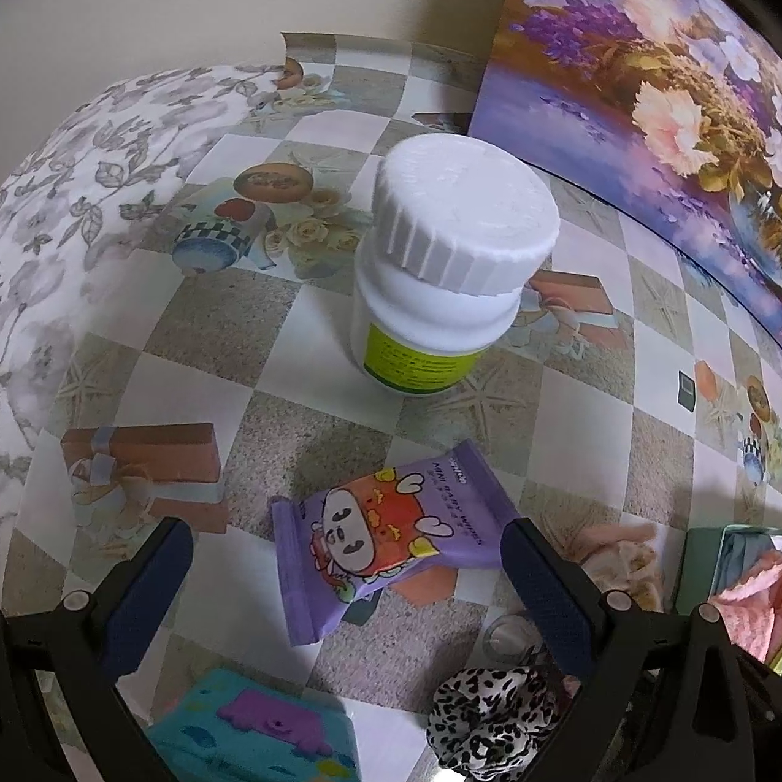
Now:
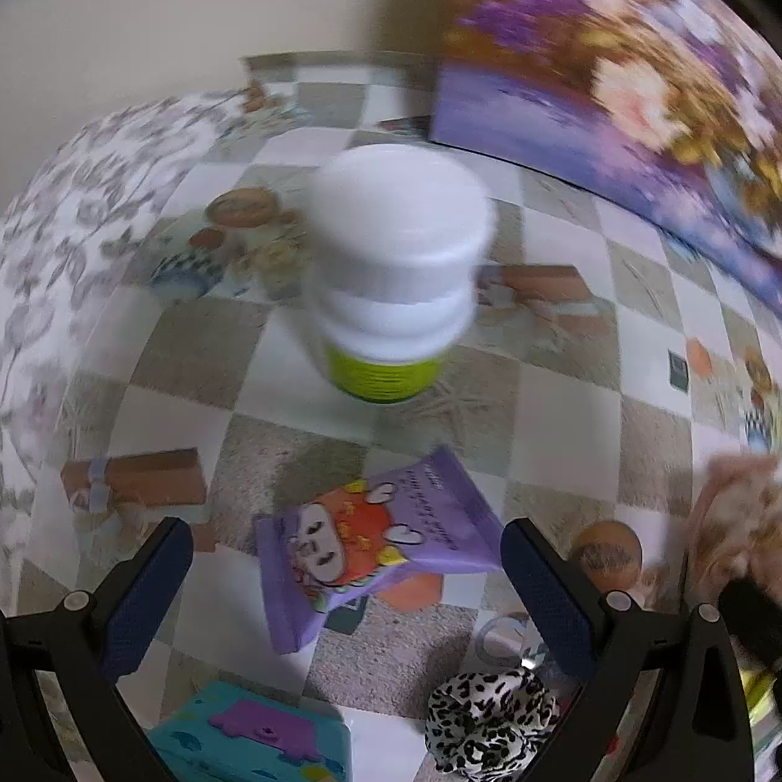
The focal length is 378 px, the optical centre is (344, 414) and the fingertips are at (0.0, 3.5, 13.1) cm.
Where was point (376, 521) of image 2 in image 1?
[407, 512]
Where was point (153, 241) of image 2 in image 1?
[176, 207]
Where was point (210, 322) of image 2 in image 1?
[234, 294]
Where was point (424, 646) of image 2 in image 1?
[434, 640]
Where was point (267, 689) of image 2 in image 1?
[269, 678]
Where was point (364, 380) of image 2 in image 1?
[404, 367]
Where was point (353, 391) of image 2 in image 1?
[386, 377]
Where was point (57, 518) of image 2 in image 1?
[54, 488]
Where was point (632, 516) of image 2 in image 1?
[635, 525]
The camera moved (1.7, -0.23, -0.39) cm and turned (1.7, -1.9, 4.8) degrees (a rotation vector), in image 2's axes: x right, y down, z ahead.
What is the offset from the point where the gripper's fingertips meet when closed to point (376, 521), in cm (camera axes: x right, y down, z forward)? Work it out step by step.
Same point in image 1: (407, 512)
Lens distortion: small
Corrected for the turn = (407, 512) rotated by (-1.7, 1.9, -4.8) degrees = (429, 518)
Shift in x = 429 - 376 = 53 px
Pixels from centre = 429 - 344 = 85 px
Depth = (focal length * move right - pixels from centre * move ahead) / shift = (378 * 1.7 - 85 * (-0.39)) / 53 = (642.6 - (-33.15)) / 53 = 675.75 / 53 = 12.8 cm
Right of the camera ~ 1.1 cm
Down from the camera ~ 3.8 cm
Offset = (right, down, depth) - fingertips = (1.1, 3.8, 12.8) - (0.0, 3.5, 13.1) = (1.1, 0.3, -0.3) cm
Between the fingers? yes
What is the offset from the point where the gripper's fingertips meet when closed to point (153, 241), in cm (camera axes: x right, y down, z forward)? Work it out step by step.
Same point in image 1: (176, 207)
Lens distortion: too large to triangulate
Estimated depth ~ 21.4 cm
Right of the camera ~ -13.1 cm
Down from the camera ~ -11.8 cm
Offset = (right, down, depth) - fingertips = (-13.1, -11.8, 21.4) - (0.0, 3.5, 13.1) = (-13.1, -15.3, 8.3) cm
Between the fingers? no
